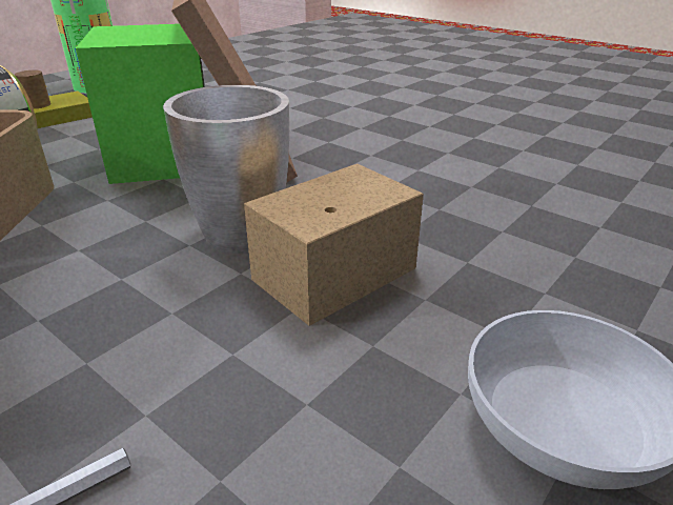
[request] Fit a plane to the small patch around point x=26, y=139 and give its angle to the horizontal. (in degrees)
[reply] 90
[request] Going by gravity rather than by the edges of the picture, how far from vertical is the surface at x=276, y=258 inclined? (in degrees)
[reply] 0
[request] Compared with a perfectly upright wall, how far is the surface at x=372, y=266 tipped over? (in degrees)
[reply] 0
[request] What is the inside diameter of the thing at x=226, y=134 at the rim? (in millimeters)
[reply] 59
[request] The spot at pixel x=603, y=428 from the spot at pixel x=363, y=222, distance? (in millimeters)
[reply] 132
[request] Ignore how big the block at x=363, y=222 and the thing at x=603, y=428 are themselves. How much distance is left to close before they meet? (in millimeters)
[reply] 72
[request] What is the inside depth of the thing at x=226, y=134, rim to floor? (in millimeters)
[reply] 82
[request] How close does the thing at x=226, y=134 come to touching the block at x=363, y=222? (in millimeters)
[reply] 13
